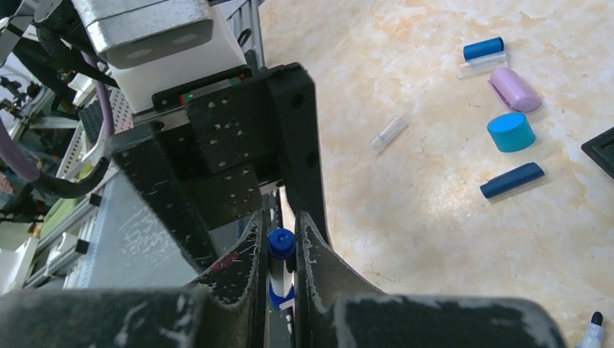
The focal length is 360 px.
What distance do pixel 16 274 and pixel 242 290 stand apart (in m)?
1.055

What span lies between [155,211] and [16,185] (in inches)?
137.33

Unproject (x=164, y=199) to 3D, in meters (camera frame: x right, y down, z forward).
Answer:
(-0.065, 0.011, 0.161)

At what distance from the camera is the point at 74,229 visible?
0.837m

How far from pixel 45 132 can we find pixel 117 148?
373.5 cm

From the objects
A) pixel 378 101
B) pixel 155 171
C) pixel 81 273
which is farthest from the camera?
pixel 81 273

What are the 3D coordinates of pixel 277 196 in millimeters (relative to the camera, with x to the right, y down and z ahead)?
(-37, 28, 436)

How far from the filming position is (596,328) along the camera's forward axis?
0.203 m

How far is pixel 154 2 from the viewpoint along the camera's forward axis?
11.8 cm

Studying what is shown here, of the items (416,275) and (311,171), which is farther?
(416,275)

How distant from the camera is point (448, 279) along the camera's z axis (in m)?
0.273

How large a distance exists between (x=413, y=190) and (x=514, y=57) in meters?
0.146

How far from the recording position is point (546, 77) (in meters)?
0.291

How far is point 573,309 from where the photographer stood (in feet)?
0.721

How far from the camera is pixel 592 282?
22.0 centimetres

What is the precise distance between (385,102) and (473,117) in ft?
0.329

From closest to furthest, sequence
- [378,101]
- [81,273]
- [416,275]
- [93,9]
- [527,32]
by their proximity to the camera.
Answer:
[93,9], [416,275], [527,32], [378,101], [81,273]

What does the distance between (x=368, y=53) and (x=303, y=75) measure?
310 millimetres

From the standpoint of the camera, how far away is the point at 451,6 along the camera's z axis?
392 mm

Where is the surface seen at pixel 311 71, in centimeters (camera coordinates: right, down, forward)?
(0.5, -14.6, 50.9)

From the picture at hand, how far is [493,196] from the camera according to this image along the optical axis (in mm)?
278

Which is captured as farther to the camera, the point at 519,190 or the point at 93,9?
the point at 519,190

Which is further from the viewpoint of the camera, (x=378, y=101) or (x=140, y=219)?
(x=140, y=219)
